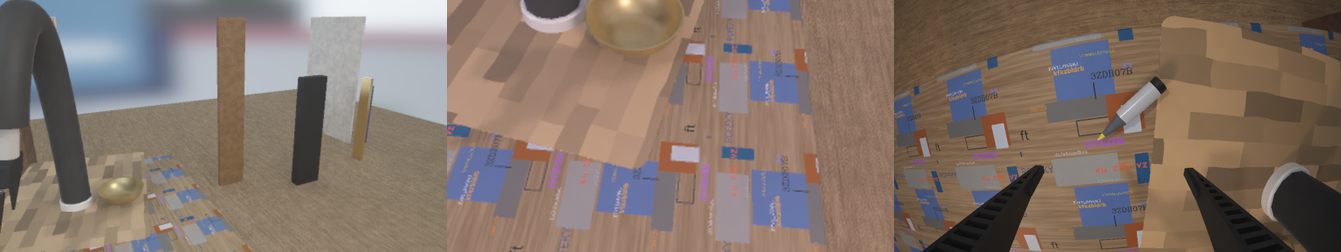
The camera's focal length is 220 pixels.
camera depth of the marker @ x=1135, y=105: 224mm.
camera depth of the point at x=1056, y=39: 1067mm.
camera depth of the point at x=1098, y=156: 255mm.
camera depth of the point at x=959, y=30: 1059mm.
camera depth of the point at x=935, y=164: 268mm.
